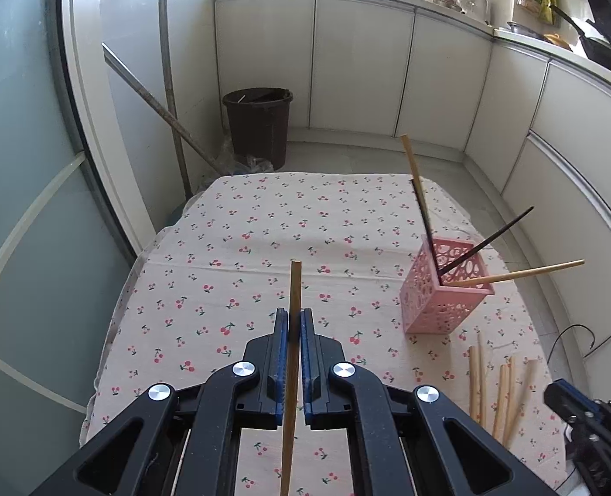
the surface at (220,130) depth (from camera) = 105.1 centimetres
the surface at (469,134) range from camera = 108.8 centimetres
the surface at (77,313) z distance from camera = 25.2 centimetres
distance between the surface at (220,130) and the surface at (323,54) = 54.9 centimetres
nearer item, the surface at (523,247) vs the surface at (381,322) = The surface at (381,322)
